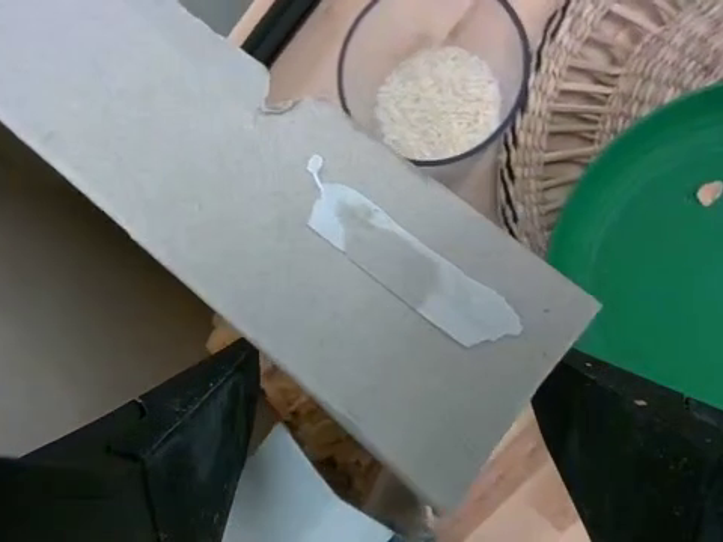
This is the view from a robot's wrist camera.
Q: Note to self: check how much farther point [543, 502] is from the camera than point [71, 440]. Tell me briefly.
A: By about 29.9cm.
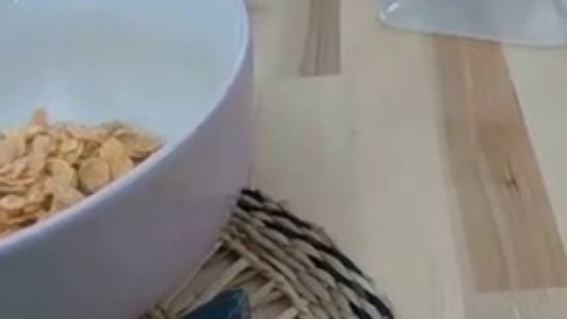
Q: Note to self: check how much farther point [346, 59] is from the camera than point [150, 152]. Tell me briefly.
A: By about 9.2cm.
